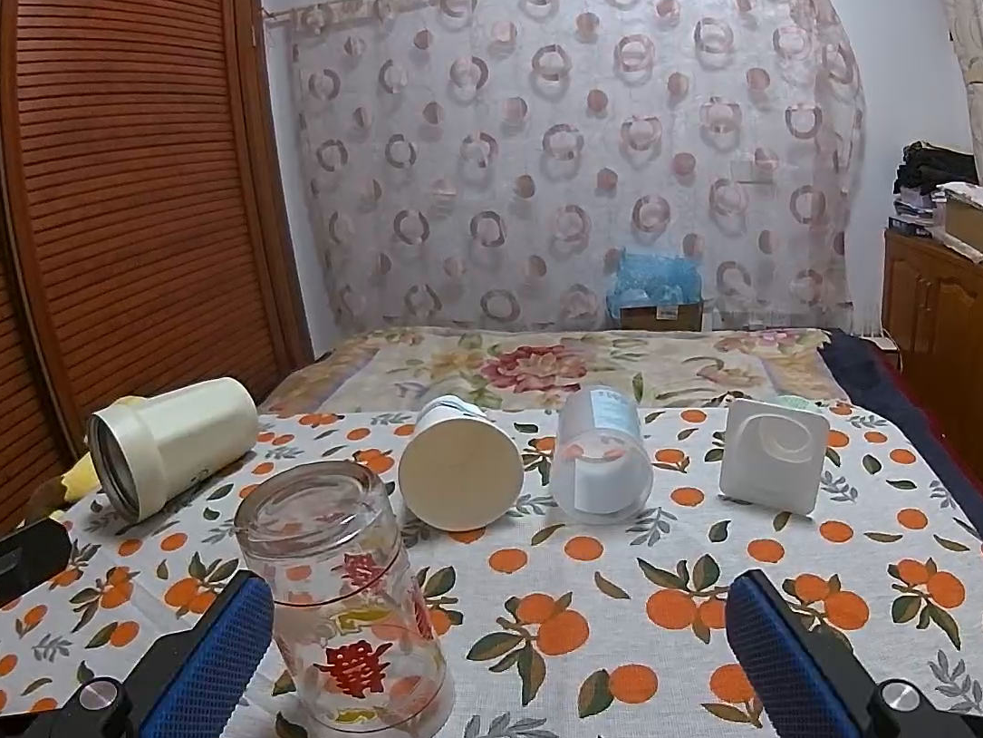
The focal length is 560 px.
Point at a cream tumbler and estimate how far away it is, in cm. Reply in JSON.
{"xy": [172, 446], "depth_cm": 36.2}
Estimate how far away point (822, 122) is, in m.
1.61
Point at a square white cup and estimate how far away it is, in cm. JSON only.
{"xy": [775, 455], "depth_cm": 29.6}
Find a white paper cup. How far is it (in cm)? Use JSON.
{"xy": [462, 469], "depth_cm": 31.3}
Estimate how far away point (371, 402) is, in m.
1.18
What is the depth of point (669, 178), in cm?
190.3
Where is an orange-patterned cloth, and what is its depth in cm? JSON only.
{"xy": [593, 727], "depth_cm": 19.3}
